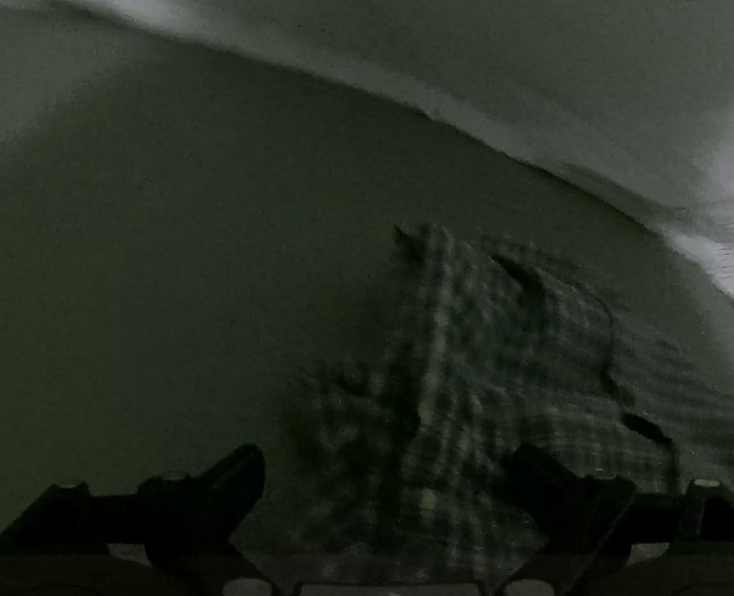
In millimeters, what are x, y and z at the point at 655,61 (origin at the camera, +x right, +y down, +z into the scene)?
(255, -219, 335)

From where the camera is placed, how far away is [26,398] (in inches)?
5.74

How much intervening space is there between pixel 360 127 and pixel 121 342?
24.9 centimetres

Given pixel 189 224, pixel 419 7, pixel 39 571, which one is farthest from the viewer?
pixel 419 7

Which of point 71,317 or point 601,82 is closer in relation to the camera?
point 71,317

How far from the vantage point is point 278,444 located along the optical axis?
0.18 m

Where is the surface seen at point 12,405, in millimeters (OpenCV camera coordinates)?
(-136, 38, 142)

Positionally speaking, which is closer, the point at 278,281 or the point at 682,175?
the point at 278,281

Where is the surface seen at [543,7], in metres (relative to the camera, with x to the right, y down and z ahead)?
(0.140, -0.241, 0.322)

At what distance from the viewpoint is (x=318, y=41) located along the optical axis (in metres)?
0.37

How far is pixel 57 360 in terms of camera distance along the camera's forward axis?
0.16 m

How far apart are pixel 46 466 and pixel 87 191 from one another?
0.14 metres

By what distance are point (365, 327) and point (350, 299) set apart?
1.8cm

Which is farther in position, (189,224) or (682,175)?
(682,175)

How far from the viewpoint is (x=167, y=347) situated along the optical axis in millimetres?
186

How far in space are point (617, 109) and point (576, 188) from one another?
101mm

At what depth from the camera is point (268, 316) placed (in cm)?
21.6

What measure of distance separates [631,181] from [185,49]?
45.0 centimetres

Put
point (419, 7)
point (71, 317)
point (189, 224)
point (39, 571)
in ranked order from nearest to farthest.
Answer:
point (39, 571), point (71, 317), point (189, 224), point (419, 7)

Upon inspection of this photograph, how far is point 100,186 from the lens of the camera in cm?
22.2

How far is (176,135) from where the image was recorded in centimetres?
27.0

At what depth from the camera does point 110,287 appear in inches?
7.52

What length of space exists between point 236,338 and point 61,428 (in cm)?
8.5
